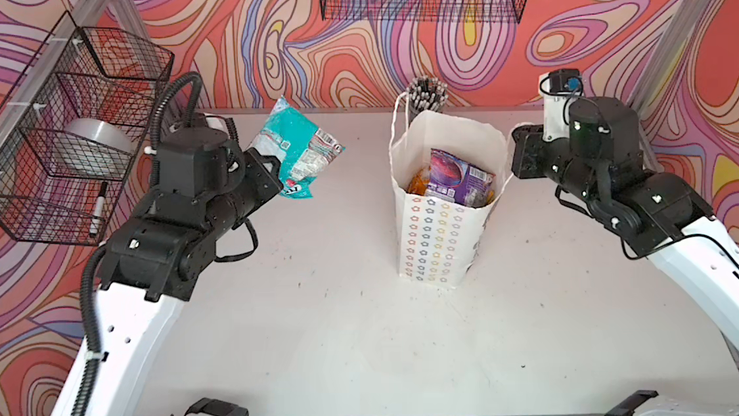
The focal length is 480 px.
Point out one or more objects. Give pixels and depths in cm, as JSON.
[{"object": "pencil cup with pencils", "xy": [426, 93], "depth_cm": 101.2}]
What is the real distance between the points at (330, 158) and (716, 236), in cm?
49.6
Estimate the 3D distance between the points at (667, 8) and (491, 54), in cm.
39.2
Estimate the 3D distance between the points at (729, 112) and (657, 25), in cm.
27.4
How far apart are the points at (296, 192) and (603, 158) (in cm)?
40.9
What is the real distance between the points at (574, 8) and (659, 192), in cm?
69.3
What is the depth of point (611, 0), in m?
1.054
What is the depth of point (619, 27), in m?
1.114
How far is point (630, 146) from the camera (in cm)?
51.5
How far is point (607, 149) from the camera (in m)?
0.514
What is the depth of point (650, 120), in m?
1.234
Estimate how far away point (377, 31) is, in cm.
111.6
